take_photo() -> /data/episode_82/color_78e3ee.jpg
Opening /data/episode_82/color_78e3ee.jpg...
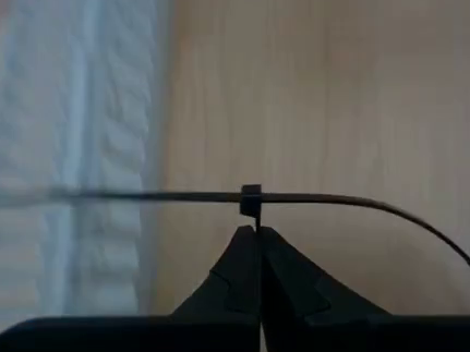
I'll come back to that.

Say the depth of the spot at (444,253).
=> ~108 millimeters
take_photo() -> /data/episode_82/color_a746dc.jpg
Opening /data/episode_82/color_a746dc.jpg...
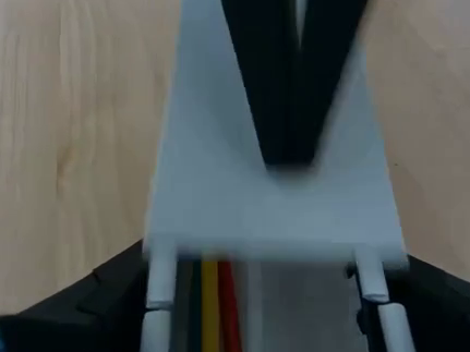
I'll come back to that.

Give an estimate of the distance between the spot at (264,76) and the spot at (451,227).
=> ~88 millimeters
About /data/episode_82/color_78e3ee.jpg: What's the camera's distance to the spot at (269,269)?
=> ~79 millimeters
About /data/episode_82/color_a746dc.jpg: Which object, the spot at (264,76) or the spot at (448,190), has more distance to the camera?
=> The spot at (448,190)
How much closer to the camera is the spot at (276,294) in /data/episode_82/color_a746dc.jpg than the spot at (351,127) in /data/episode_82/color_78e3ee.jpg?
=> 23 millimeters
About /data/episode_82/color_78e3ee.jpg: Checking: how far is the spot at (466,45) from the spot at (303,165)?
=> ~69 millimeters
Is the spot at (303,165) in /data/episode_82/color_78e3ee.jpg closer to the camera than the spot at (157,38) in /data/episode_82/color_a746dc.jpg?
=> Yes
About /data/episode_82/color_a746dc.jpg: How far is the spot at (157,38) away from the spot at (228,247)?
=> ~124 millimeters
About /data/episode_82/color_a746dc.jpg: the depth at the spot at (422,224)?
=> ~119 millimeters
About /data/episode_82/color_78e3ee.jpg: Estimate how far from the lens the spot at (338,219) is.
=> ~121 millimeters
